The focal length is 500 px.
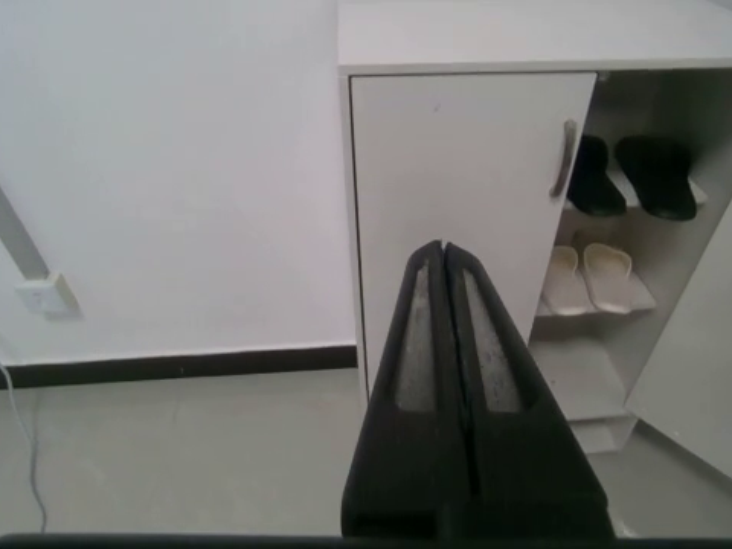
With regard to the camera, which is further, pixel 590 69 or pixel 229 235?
pixel 229 235

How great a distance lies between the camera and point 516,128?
509 mm

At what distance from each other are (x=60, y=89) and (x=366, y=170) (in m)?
0.52

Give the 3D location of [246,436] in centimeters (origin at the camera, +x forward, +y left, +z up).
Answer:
(105.3, 24.5, -33.6)

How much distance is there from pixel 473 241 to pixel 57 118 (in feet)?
2.12

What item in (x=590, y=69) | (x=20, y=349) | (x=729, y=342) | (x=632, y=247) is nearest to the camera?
(x=590, y=69)

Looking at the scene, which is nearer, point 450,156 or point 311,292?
point 450,156

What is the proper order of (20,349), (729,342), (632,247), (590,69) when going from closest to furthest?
(590,69) < (729,342) < (632,247) < (20,349)

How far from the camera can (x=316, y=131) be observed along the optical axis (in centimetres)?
80.4

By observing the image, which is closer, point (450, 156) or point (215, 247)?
point (450, 156)

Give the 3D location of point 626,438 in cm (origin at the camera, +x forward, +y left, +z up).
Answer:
(94.0, -50.9, -32.1)

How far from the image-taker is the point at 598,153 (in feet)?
2.31

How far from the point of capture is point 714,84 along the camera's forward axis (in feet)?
2.11

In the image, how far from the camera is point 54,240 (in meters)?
0.92

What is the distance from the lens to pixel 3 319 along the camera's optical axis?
1040 mm

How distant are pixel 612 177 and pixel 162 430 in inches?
38.65

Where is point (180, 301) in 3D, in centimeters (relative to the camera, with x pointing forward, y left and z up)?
(102.3, 36.5, -5.3)

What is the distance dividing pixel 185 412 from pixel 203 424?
5.4 cm

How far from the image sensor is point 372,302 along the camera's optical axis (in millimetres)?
649

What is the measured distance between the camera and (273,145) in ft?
2.68

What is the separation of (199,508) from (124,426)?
10.38 inches

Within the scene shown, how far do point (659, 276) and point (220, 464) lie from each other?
885 mm

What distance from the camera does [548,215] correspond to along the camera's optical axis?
0.58m
